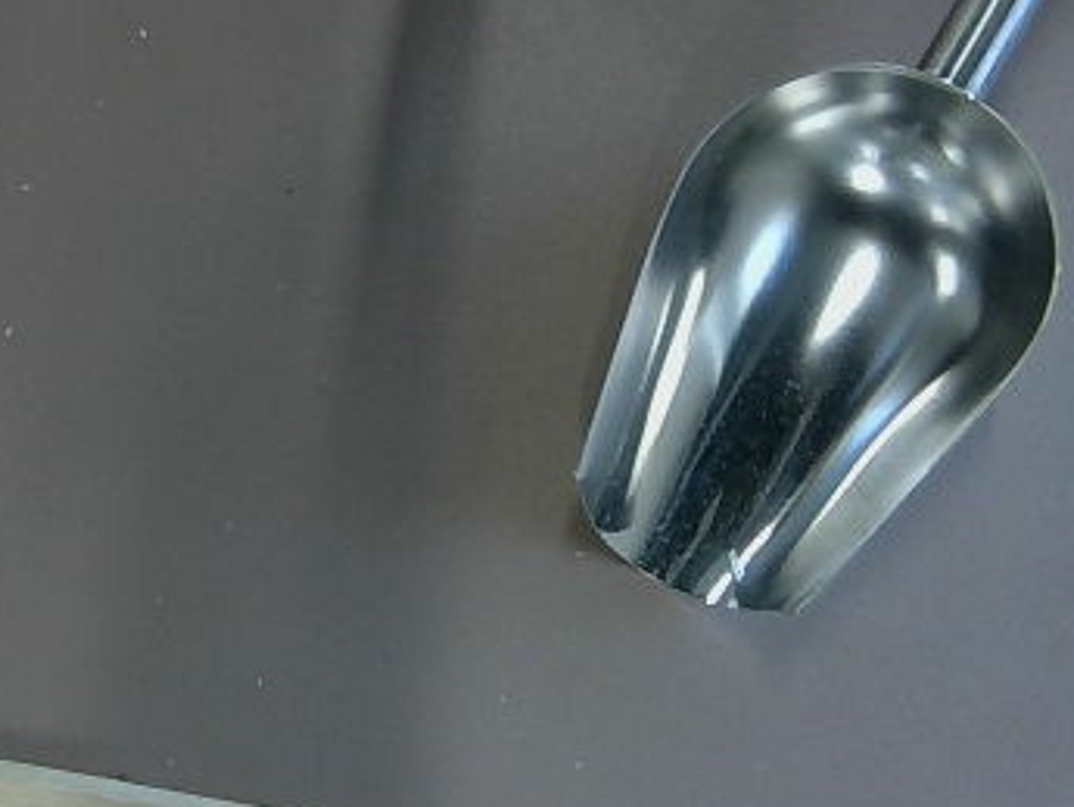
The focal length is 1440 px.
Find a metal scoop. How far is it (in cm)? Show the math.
Pixel: (848, 275)
Edges: (799, 82), (1047, 305)
Size in pixels = √((1047 − 799)² + (305 − 82)²) = 334 px
Actual size ≈ 8.3 cm
Depth = focal length × actual size ÷ size in pixels = 1440 × 8.3 ÷ 334 = 35.8 cm
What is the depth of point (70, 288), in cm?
42.0
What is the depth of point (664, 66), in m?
0.418
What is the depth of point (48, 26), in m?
0.432
